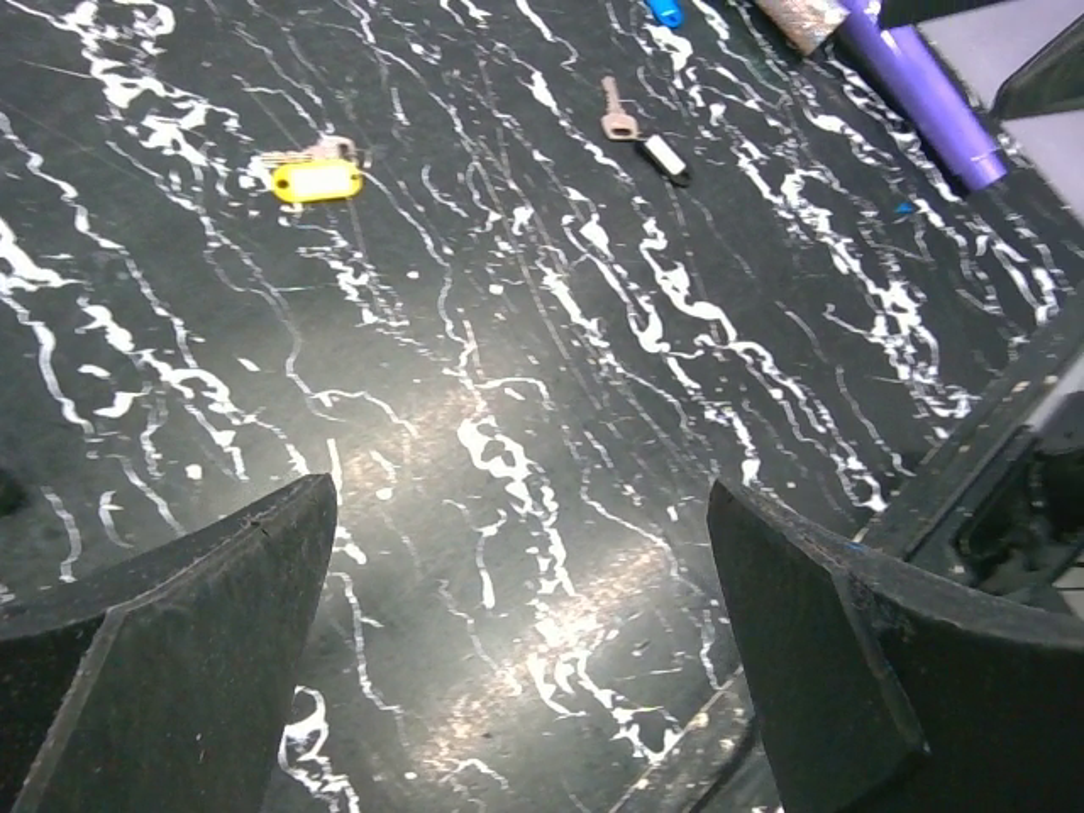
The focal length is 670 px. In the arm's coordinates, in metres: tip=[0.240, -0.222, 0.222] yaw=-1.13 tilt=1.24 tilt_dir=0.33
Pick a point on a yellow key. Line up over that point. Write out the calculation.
Yellow key: at (309, 176)
Where the gripper would land: (401, 579)
Gap right in the image ≈ -0.069 m
Gap up in the image ≈ 0.219 m
Image right, in the arm's axes = (cos(yaw), sin(yaw)) = (cos(-1.13), sin(-1.13)) = (0.427, -0.904)
Image up, in the arm's axes = (-sin(yaw), cos(yaw)) = (0.904, 0.427)
Move = gap right · image right + gap up · image up = -0.069 · (0.427, -0.904) + 0.219 · (0.904, 0.427) = (0.169, 0.156) m
Target = tip + move = (0.240, -0.222) + (0.169, 0.156) = (0.409, -0.066) m
Distance to move = √(0.169² + 0.156²) = 0.230 m
Lined up already (within 0.02 m)? 0.230 ≥ 0.02, so no
